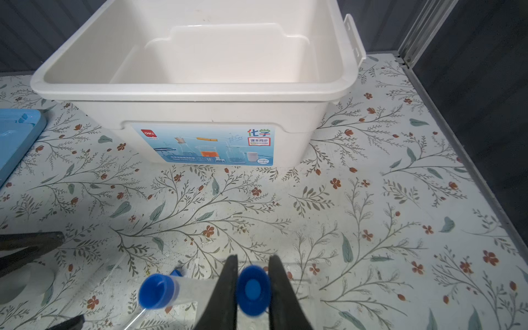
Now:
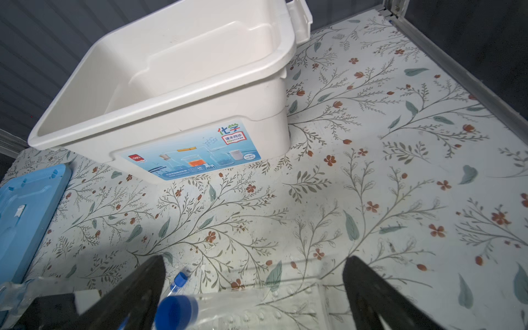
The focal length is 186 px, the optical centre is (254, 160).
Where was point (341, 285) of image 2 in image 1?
[331, 301]
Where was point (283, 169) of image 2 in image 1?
[291, 181]
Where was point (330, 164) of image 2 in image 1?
[335, 187]
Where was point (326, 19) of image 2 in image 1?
hidden
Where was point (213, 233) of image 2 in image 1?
[211, 228]
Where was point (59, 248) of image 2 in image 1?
[20, 207]
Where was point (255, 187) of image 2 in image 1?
[261, 191]
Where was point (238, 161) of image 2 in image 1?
[250, 162]
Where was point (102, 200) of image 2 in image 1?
[83, 164]
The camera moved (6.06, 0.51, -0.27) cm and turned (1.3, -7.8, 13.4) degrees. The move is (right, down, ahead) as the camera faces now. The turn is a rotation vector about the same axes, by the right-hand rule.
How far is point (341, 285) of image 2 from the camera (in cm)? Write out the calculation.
In image 1: (331, 301)
Lens distortion: small, but non-square pixels can throw off triangulation
Depth ~ 20.5 cm
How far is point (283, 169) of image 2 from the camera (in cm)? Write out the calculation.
In image 1: (291, 181)
Lens distortion: small
With the camera's turn undone = (291, 181) rotated by (-1.3, 7.8, -13.4) degrees = (323, 174)
Disparity in x = 323 - 283 = 40 px
Pixels from centre = 323 - 254 = 69 px
Depth = (focal length * move right - pixels from centre * move ahead) / disparity = (186 * 6.06 - 69 * (-0.27)) / 40 = (1127.16 - (-18.63)) / 40 = 1145.79 / 40 = 28.6 cm
